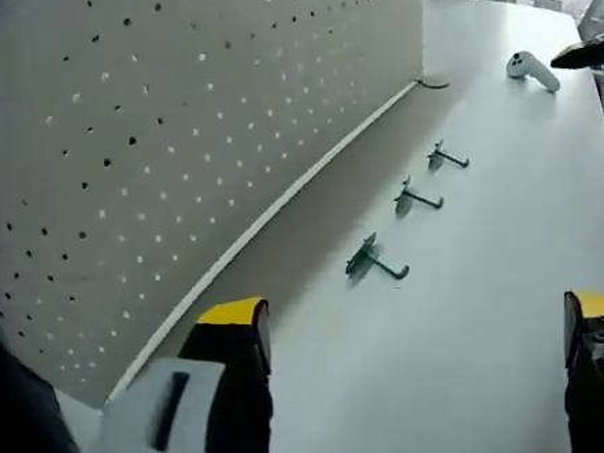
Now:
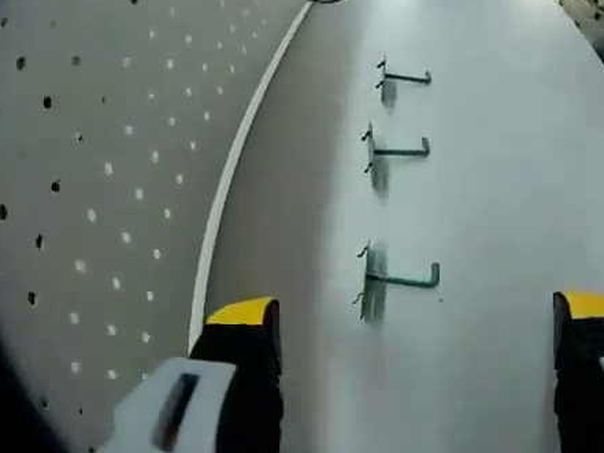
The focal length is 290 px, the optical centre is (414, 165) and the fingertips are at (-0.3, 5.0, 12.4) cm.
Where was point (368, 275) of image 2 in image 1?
[363, 252]
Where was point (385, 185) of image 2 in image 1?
[403, 215]
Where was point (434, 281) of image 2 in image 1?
[401, 275]
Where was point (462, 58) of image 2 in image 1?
[500, 157]
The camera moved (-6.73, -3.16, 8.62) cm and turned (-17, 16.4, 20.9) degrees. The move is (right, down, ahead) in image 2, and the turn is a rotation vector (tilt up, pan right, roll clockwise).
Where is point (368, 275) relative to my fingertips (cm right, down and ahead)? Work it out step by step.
In image 1: (363, 252)
Lens distortion: small
With the camera's turn undone = (363, 252) rotated by (17, -16.4, -20.9) degrees = (298, 196)
Shift in y = 196 - 275 = -79 px
Pixels from centre = 196 - 165 = 31 px
Depth = (focal length × move down - pixels from centre × move ahead) / shift = (290 × (-3.16) - 31 × 8.62) / (-79) = (-916.4 - 267.22) / (-79) = -1183.62 / (-79) = 15.0 cm
Right of the camera ≈ -2.5 cm
Down from the camera ≈ 6.0 cm
Offset = (right, down, depth) - fingertips = (-2.5, 6.0, 15.0) - (-0.3, 5.0, 12.4) = (-2.2, 1.0, 2.6) cm
Between the fingers? no
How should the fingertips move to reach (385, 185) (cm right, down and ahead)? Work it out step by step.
In image 1: (403, 215)
Lens distortion: small
With the camera's turn undone = (403, 215) rotated by (17, -16.4, -20.9) degrees = (322, 146)
Shift in x = 322 - 385 = -63 px
Pixels from centre = 322 - 414 = -92 px
Depth = (focal length × move right - pixels from centre × move ahead) / shift = (290 × (-6.73) - (-92) × 8.62) / (-63) = (-1951.7 - (-793.04)) / (-63) = -1158.66 / (-63) = 18.4 cm
Right of the camera = (x - centre x) × depth / focal length = (385 - 414) × 18.4 / 290 = -1.8 cm
Down from the camera = (y - centre y) × depth / focal length = (185 - 165) × 18.4 / 290 = 1.3 cm
Offset = (right, down, depth) - fingertips = (-1.8, 1.3, 18.4) - (-0.3, 5.0, 12.4) = (-1.5, -3.7, 6.0) cm
Between the fingers? no
